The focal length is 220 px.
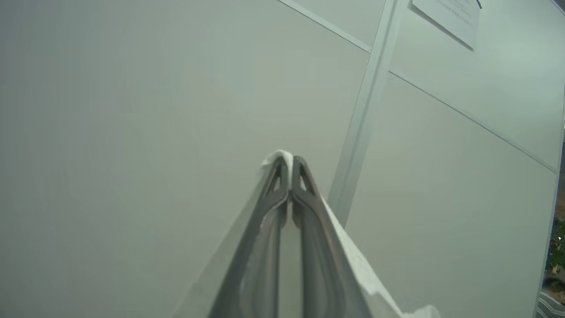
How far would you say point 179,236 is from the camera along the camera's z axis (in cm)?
34.5

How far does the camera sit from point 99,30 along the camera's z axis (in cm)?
31.3

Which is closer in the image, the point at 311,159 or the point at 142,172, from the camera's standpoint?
the point at 142,172

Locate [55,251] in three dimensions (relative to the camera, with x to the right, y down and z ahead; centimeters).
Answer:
(-32.2, 14.1, 28.7)

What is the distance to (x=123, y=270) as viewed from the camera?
319 mm

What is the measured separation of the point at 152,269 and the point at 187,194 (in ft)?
0.427

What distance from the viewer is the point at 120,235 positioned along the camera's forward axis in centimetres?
31.3

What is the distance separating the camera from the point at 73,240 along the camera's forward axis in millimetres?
293

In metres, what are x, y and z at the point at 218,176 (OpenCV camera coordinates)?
(-0.105, 0.040, 0.360)

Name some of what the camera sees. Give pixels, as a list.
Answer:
- grey metal post (366,106)

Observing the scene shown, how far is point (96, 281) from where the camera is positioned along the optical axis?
0.307m

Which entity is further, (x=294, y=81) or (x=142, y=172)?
(x=294, y=81)

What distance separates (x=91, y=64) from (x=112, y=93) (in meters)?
0.057

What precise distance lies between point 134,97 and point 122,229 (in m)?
0.197

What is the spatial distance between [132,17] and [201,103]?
165mm

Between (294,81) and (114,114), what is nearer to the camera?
(114,114)

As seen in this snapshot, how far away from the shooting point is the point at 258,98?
14.78 inches

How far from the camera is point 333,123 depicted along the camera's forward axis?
43.2 cm
